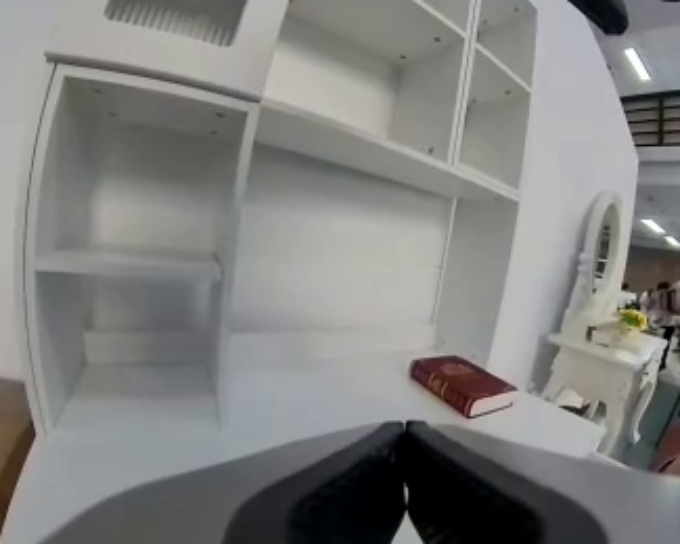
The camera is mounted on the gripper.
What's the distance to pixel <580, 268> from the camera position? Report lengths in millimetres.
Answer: About 1322 mm.
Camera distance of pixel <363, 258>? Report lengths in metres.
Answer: Depth: 0.866 m.
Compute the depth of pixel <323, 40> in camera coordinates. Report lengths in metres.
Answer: Pixel <323, 40> sits about 0.675 m away.
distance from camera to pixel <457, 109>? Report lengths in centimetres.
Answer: Estimated at 59.7 cm.
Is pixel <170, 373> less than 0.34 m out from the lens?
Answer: No.
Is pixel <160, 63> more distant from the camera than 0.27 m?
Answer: Yes.
